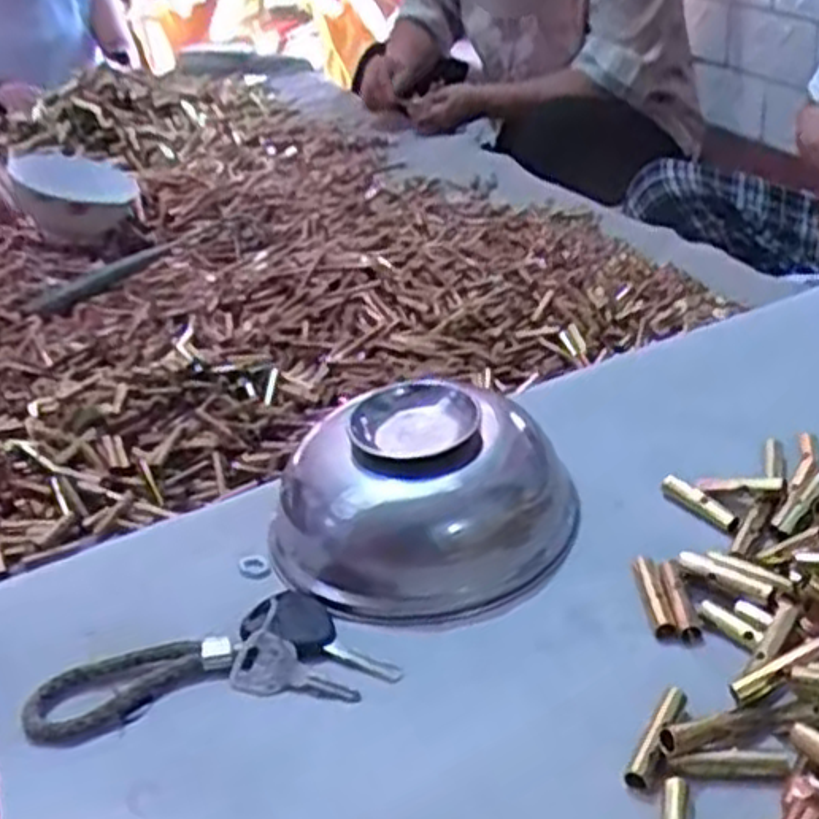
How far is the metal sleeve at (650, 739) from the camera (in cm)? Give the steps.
Edges: (677, 687), (633, 790)
Physical span ≈ 4.1 cm
Span in pixels = √((677 − 633)² + (790 − 687)²) = 112 px
Focal length ≈ 1010 px
Distance = focal length × physical span / span in pixels = 1010 × 4.1 / 112 = 37.0 cm
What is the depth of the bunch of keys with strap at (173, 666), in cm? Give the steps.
Edges: (21, 726), (400, 668)
Physical span ≈ 15.5 cm
Span in pixels = √((400 − 21)² + (726 − 668)²) = 383 px
Distance = focal length × physical span / span in pixels = 1010 × 15.5 / 383 = 40.9 cm
